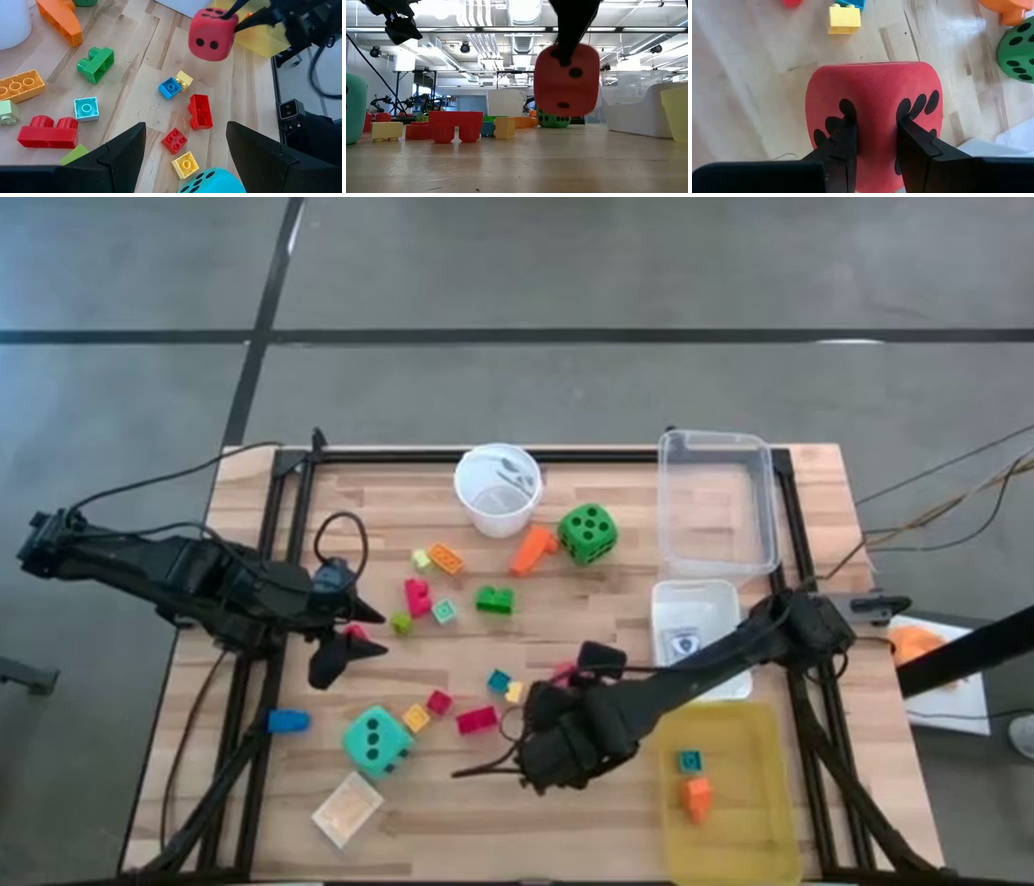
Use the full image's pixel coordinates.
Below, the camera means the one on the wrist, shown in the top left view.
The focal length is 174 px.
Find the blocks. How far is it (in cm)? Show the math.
Pixel: (200, 110)
Edge pixels: (198, 94), (201, 128)
Apparent size = √((201 − 198)² + (128 − 94)²) = 34 px
True size ≈ 6.5 cm
Depth = focal length × true size / apparent size = 174 × 6.5 / 34 = 33.3 cm
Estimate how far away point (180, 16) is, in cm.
47.5
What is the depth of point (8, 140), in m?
0.234
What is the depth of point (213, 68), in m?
0.433
